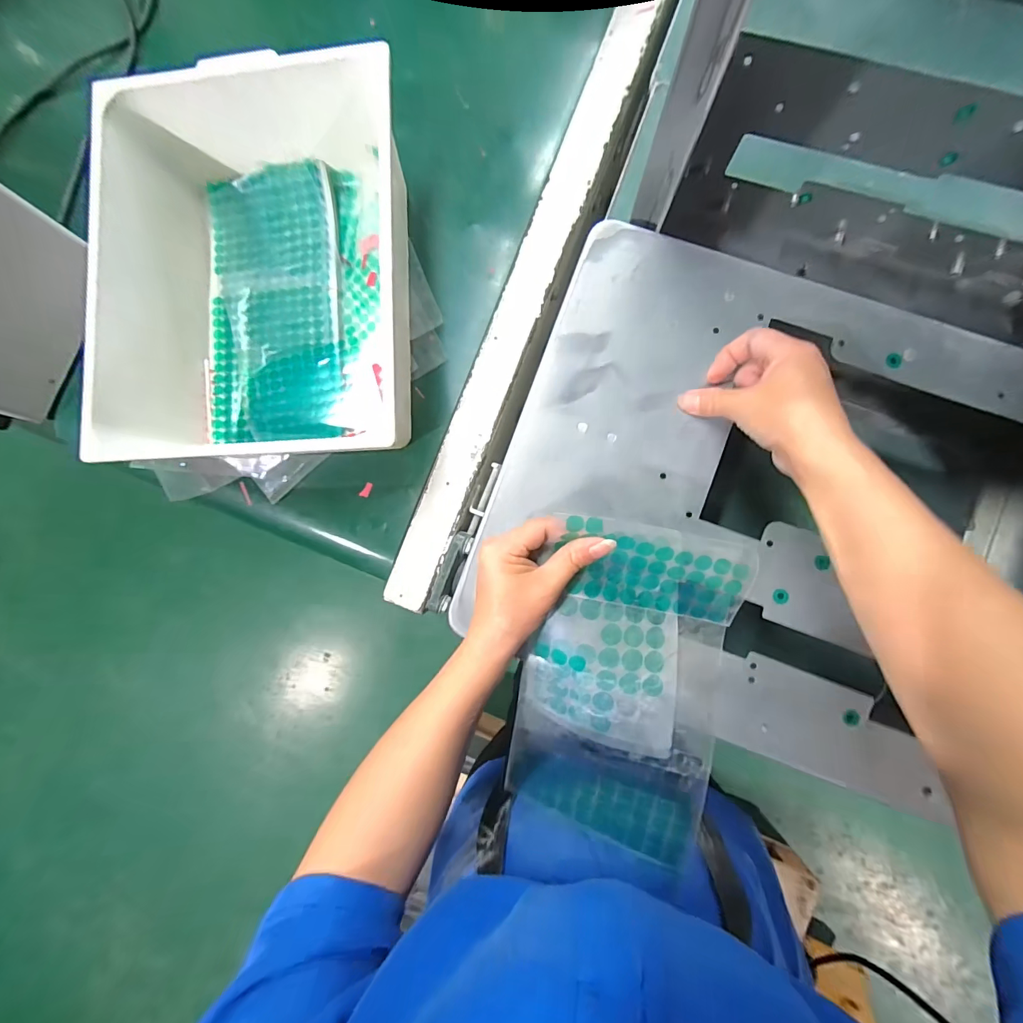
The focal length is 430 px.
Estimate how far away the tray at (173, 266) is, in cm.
42.8
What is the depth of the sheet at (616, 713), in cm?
30.0
